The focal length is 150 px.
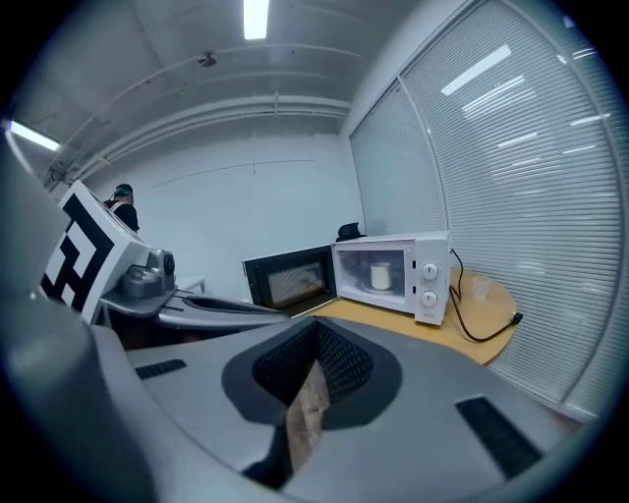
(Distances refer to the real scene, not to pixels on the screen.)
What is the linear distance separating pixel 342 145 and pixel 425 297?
8.217 feet

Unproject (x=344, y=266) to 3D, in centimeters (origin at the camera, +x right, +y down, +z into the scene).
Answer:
(13.9, 9.3, 72.5)

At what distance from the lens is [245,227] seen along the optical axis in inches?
74.16

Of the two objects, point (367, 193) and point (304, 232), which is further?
point (304, 232)

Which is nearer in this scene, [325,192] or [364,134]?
[364,134]

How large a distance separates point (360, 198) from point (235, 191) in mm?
1732

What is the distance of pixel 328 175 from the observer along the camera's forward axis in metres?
2.13

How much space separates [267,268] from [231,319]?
41.4cm

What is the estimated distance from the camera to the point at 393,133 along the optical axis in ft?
3.74

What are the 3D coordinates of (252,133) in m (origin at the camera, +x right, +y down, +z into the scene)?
(-0.998, -1.786, 1.862)

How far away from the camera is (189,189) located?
1.68 metres

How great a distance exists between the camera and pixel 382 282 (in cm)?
55.0

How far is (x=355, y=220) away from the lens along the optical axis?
2143mm

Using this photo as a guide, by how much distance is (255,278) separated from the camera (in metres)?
0.46

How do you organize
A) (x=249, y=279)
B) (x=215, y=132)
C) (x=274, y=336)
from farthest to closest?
(x=215, y=132), (x=249, y=279), (x=274, y=336)

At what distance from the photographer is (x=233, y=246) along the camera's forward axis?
184.9cm

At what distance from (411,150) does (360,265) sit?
3.698 feet

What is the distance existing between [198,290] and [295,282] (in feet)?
5.58

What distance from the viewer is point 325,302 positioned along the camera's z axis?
2.068 feet

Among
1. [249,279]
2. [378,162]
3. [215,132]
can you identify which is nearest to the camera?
[249,279]

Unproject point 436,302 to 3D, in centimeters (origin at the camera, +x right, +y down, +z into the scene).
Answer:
(32.9, 14.8, 32.7)

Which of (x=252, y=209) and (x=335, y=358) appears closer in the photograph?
(x=335, y=358)

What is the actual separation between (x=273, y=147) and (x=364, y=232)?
1837 millimetres
